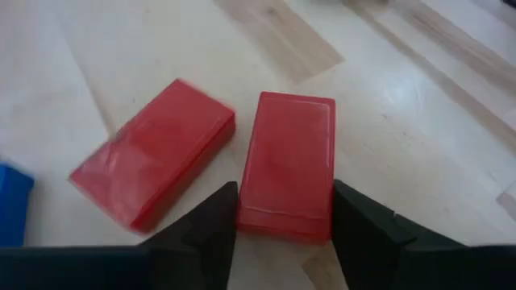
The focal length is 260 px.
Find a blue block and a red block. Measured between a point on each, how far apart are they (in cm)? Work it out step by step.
Blue block: pixel (12, 201), depth ≈ 9.5 cm
Red block: pixel (286, 165), depth ≈ 9.9 cm
Difference across the image ≈ 10.2 cm
Depth difference = 9.9 - 9.5 = 0.4 cm
Total distance = sqrt(difference across the image^2 + depth difference^2) = sqrt(10.2^2 + 0.4^2) = 10.2 cm
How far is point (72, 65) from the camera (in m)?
0.140
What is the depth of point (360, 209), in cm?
7.8
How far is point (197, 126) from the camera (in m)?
0.106
